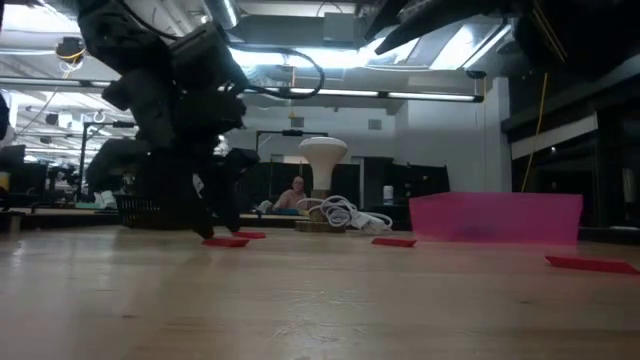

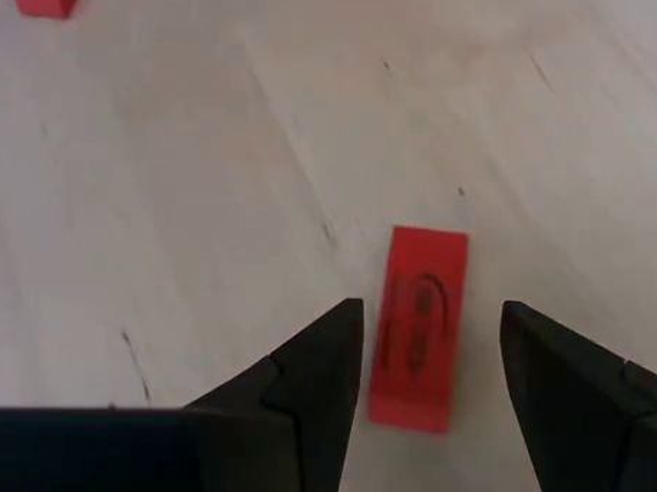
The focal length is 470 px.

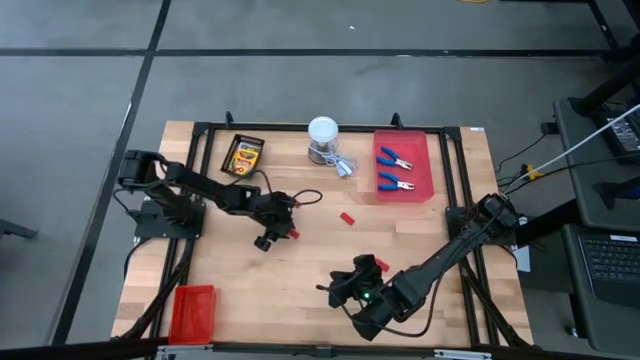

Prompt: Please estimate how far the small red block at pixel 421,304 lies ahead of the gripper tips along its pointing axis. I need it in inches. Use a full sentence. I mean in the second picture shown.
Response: Along where the gripper points, the separation between its tips and the small red block at pixel 421,304 is 0.3 inches.

